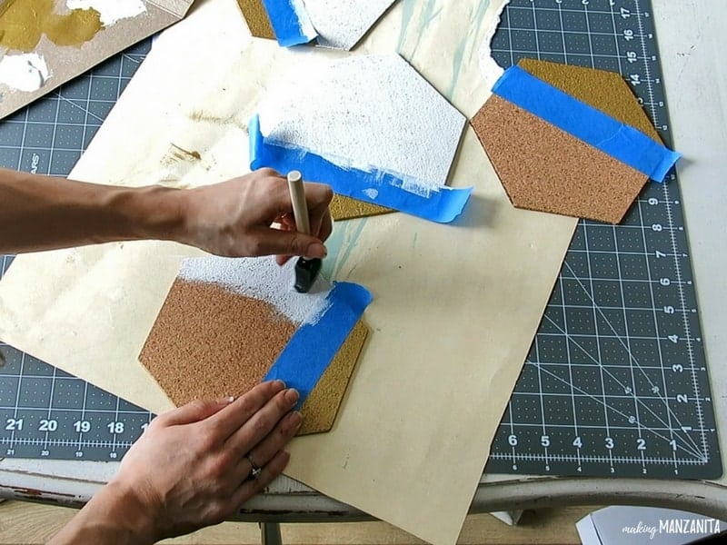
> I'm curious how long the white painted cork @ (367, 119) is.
18.3 centimeters
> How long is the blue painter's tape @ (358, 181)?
20.3 centimeters
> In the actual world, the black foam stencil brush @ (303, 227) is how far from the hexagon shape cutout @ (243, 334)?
10.9 centimeters
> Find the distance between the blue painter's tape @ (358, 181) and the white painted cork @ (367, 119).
6.7 centimeters
